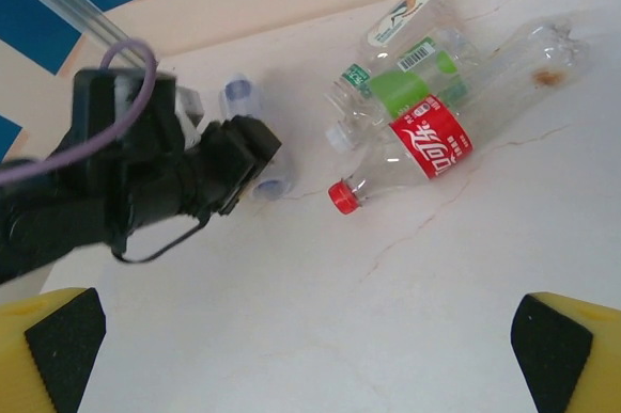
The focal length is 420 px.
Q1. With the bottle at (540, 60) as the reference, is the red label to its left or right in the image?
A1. left

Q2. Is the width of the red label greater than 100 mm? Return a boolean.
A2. False

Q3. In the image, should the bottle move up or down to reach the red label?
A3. down

